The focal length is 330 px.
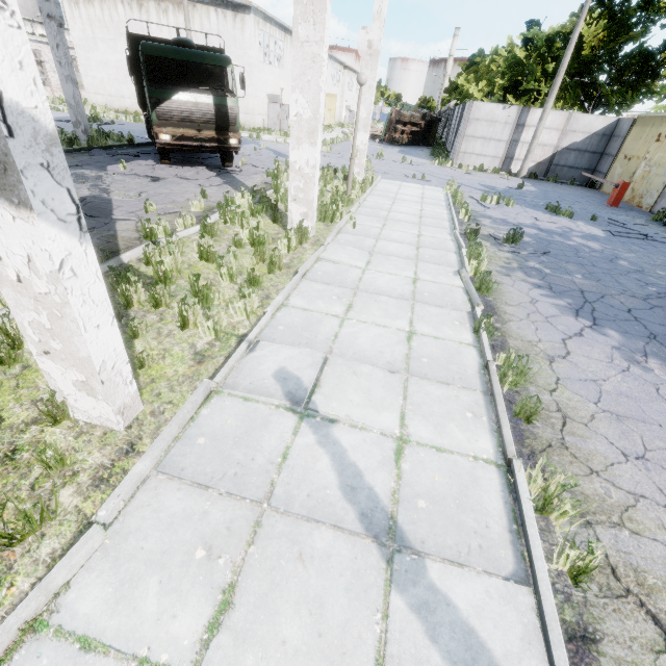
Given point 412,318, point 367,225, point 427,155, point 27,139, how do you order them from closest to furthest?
point 27,139, point 412,318, point 367,225, point 427,155

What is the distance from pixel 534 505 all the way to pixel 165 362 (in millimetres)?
3908

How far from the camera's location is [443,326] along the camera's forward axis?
5148mm

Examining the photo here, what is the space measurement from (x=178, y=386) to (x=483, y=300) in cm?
518

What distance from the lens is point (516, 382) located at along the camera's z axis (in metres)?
4.04

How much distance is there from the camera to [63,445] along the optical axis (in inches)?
112

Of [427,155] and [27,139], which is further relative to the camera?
[427,155]

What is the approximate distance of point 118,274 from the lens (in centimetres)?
482

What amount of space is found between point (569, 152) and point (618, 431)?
24.4 meters

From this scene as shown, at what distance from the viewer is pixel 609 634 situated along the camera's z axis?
2.16 metres

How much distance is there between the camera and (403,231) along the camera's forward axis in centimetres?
907

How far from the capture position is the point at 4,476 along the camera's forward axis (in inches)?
101

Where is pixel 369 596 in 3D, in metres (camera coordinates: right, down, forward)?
(0.24, 1.74, 2.19)

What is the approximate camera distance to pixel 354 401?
360 cm

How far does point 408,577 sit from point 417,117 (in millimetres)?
37409

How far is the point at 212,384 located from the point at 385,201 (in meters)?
10.4

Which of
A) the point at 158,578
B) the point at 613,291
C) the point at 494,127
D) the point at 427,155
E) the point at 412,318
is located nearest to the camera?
the point at 158,578

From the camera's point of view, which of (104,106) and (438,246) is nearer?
(438,246)

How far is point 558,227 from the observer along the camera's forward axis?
37.1 feet

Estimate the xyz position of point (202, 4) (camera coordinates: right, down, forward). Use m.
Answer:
(-9.80, -24.65, 25.00)

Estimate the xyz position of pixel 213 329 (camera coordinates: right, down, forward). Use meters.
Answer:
(-1.51, -0.05, 4.23)

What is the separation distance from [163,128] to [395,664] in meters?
14.4

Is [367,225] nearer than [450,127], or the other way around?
[367,225]
